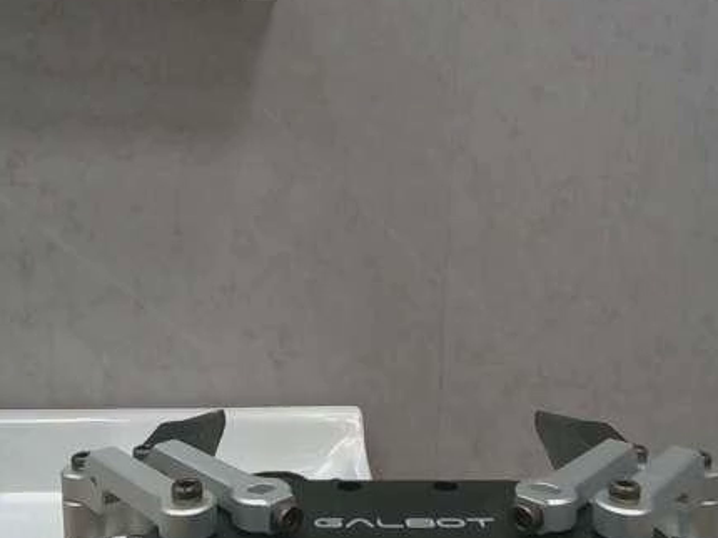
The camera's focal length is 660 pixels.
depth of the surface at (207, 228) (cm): 58.6
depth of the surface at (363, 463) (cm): 55.7
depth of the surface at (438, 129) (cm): 60.3
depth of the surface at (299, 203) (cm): 59.5
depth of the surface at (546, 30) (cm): 60.3
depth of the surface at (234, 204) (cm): 58.6
